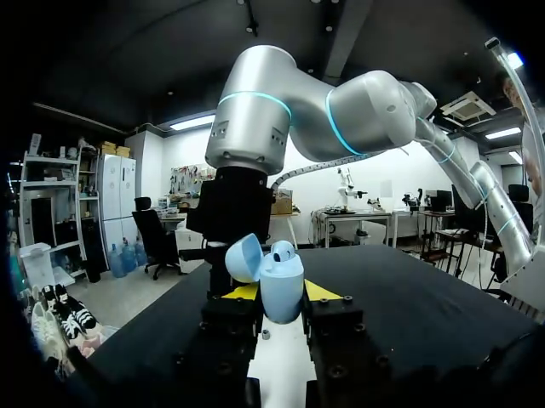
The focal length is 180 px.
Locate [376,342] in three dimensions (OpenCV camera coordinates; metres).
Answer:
(0.127, 0.178, 0.177)

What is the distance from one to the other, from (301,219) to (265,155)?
2978mm

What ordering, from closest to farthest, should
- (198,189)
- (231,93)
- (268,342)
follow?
1. (231,93)
2. (268,342)
3. (198,189)

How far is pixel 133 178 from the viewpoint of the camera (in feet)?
7.96

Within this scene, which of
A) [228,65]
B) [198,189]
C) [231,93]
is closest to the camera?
[231,93]

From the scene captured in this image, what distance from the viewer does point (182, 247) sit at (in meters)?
2.01

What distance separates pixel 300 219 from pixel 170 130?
3408mm

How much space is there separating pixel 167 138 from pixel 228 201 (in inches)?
168.25

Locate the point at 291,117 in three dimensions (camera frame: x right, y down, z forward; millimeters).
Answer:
(8, -121, 203)

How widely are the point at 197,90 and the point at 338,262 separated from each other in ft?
12.26

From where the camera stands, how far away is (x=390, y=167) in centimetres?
301.2

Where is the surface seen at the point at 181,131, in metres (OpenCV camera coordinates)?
(-2.229, -1.792, 3.121)

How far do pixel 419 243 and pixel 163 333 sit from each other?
4.09 m

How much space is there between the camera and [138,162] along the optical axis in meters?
2.53

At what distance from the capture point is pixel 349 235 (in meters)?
3.12

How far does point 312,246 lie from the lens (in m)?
3.15

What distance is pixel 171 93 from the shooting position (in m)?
2.43

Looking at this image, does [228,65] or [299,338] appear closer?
[299,338]

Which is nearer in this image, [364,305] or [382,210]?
[364,305]

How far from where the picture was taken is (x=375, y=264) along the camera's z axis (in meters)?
0.47

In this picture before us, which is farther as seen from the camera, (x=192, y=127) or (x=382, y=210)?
(x=192, y=127)

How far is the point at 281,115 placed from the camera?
0.18 meters

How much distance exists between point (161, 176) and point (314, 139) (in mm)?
4073
